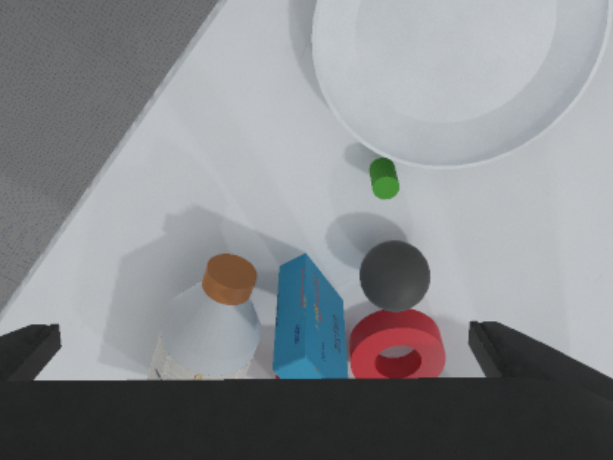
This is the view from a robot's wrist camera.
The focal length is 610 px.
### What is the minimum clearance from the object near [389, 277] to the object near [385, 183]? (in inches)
1.3

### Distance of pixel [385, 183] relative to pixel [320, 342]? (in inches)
3.7

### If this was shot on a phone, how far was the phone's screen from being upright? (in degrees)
55

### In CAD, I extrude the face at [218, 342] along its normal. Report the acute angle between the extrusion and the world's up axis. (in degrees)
33

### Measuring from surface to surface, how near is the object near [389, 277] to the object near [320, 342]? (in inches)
0.9

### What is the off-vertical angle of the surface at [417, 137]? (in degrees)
62

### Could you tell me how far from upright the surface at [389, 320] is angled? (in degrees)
1

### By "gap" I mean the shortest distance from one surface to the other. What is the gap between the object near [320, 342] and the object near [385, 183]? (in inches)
2.7

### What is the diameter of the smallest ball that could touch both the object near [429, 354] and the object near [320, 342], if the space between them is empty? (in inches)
0.9

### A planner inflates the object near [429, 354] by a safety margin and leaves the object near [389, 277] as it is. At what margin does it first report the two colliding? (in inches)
1.0

